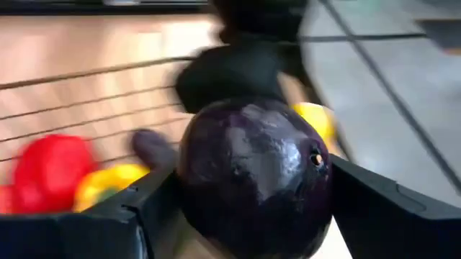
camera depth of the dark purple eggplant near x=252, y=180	7 centimeters.
